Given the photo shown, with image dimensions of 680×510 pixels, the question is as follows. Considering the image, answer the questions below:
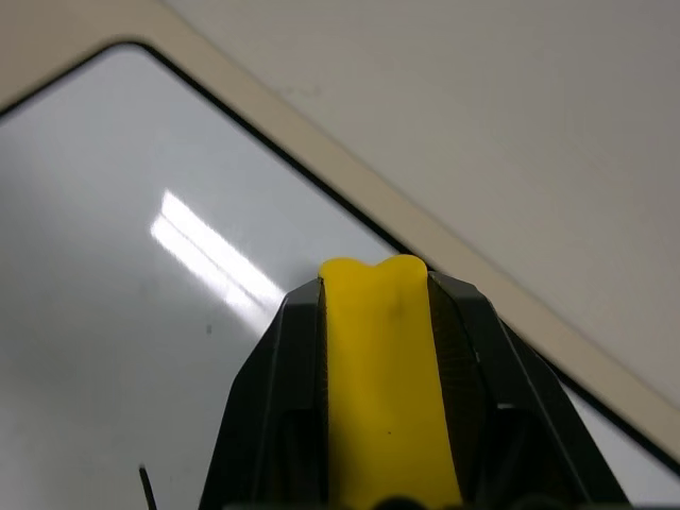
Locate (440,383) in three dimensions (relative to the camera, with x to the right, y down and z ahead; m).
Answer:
(0.022, 0.027, 0.087)

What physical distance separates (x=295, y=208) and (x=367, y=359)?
0.058m

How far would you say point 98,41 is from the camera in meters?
0.143

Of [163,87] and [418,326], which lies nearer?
[418,326]

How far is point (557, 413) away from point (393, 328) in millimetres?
40

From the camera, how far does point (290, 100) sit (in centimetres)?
14.8

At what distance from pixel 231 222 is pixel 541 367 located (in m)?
0.094

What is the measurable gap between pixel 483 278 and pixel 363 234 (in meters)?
0.042

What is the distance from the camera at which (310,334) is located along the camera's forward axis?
0.237 ft

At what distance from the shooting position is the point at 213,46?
150 millimetres

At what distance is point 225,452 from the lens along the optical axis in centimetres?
5.9

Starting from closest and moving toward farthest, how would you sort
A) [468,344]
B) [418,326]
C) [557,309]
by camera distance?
[468,344] < [418,326] < [557,309]

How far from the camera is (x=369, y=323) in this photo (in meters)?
0.097

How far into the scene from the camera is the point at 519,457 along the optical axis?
0.210 feet

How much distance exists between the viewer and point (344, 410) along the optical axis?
8.8cm

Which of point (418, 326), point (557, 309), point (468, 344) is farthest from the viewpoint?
point (557, 309)

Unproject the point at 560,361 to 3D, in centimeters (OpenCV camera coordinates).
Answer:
(6.7, 3.2, 12.3)

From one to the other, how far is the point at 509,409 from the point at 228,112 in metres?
0.124

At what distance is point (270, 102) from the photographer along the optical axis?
14.5 centimetres

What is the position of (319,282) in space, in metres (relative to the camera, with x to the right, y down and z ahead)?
(-0.004, 0.006, 0.098)

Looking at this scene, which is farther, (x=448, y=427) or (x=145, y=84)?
(x=145, y=84)
